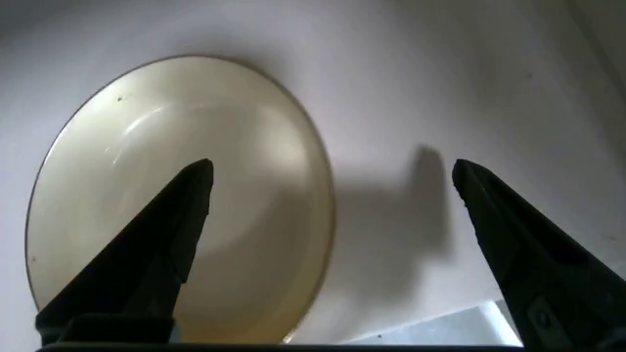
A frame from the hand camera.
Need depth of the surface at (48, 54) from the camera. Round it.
24 centimeters
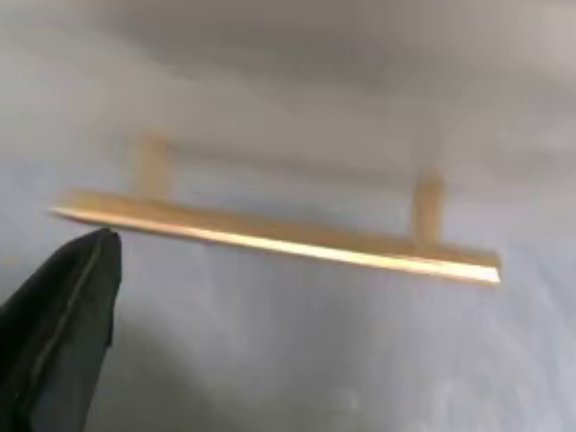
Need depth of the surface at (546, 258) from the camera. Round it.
65 centimeters
